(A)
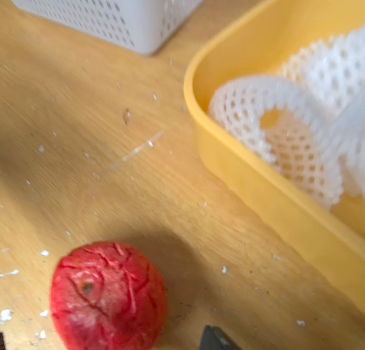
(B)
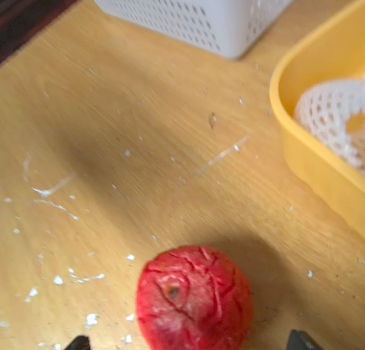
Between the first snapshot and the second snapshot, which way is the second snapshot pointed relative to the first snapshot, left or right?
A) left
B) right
A
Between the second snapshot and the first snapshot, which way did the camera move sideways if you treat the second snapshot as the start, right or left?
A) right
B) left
A
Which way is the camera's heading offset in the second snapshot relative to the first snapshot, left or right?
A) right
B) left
B
